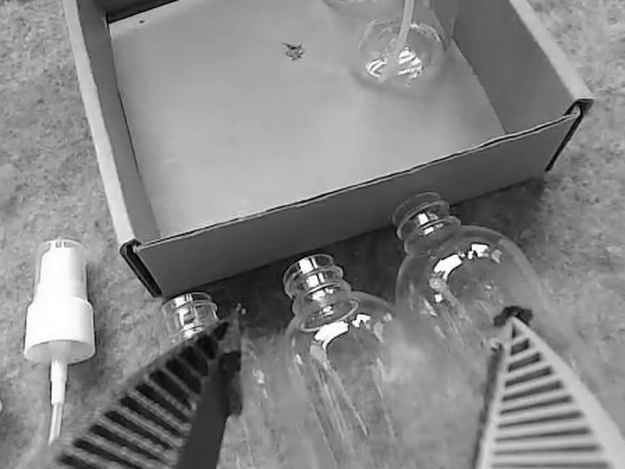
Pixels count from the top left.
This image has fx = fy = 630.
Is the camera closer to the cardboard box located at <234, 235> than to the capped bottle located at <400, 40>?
yes
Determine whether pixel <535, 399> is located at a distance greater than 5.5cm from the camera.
yes
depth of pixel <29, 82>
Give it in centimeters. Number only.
27.4
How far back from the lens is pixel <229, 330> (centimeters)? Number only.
12.8
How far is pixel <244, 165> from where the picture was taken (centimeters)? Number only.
24.4
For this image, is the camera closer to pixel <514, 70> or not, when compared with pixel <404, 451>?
no
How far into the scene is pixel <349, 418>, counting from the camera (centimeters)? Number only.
20.2
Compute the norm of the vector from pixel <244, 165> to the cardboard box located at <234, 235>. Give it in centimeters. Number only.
5.4
